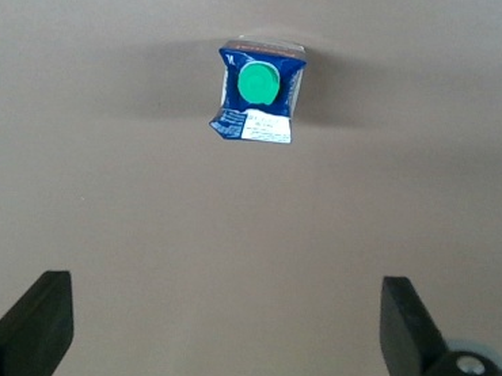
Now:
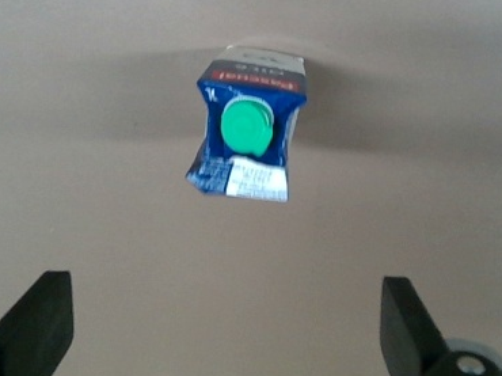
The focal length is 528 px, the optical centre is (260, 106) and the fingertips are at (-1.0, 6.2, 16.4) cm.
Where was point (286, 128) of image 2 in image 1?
[291, 85]
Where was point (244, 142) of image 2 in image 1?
[256, 95]
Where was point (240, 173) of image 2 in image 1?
[253, 121]
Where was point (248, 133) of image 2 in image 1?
[260, 88]
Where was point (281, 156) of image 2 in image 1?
[286, 108]
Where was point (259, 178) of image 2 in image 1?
[268, 125]
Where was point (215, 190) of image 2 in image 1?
[232, 136]
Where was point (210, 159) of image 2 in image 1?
[229, 110]
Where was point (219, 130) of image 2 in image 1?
[236, 87]
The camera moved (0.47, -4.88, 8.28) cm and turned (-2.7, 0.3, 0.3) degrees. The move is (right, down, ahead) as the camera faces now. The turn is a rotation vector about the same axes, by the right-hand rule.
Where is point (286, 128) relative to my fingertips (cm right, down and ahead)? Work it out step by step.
Same point in image 1: (291, 85)
Lens distortion: small
Corrected for the turn = (291, 85) rotated by (2.7, -0.3, -0.3) degrees = (288, 60)
Disparity in y = 60 − 128 = -68 px
Pixels from centre = 60 − 106 = -46 px
Depth = (focal length × move down − pixels from centre × move ahead) / disparity = (528 × (-4.88) − (-46) × 8.28) / (-68) = (-2576.64 − (-380.88)) / (-68) = -2195.76 / (-68) = 32.3 cm
Right of the camera = (x − centre x) × depth / focal length = (286 − 260) × 32.3 / 528 = 1.6 cm
Down from the camera = (y − centre y) × depth / focal length = (128 − 106) × 32.3 / 528 = 1.3 cm
Offset = (right, down, depth) − fingertips = (1.6, 1.3, 32.3) − (-1.0, 6.2, 16.4) = (2.6, -4.9, 15.9) cm
Between the fingers? no
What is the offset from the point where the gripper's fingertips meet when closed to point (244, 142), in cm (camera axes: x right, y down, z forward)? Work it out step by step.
Same point in image 1: (256, 95)
Lens distortion: small
Corrected for the turn = (256, 95) rotated by (2.7, -0.3, -0.3) degrees = (253, 70)
Disparity in y = 70 − 142 = -72 px
Pixels from centre = 70 − 106 = -36 px
Depth = (focal length × move down − pixels from centre × move ahead) / disparity = (528 × (-4.88) − (-36) × 8.28) / (-72) = (-2576.64 − (-298.08)) / (-72) = -2278.56 / (-72) = 31.6 cm
Right of the camera = (x − centre x) × depth / focal length = (244 − 260) × 31.6 / 528 = -1.0 cm
Down from the camera = (y − centre y) × depth / focal length = (142 − 106) × 31.6 / 528 = 2.2 cm
Offset = (right, down, depth) − fingertips = (-1.0, 2.2, 31.6) − (-1.0, 6.2, 16.4) = (0.0, -4.0, 15.2) cm
Between the fingers? no
